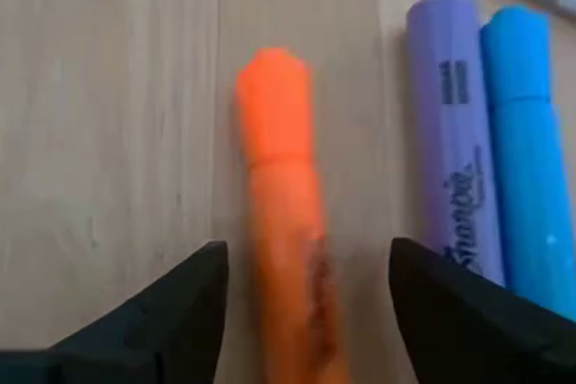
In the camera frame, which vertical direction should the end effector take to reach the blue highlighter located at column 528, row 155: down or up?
up
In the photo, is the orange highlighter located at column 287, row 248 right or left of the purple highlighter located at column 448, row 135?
left
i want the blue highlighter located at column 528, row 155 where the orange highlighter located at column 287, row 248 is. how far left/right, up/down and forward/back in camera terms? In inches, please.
2.3 left, 0.8 down and 0.3 back
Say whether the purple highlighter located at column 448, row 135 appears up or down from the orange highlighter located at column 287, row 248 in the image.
up
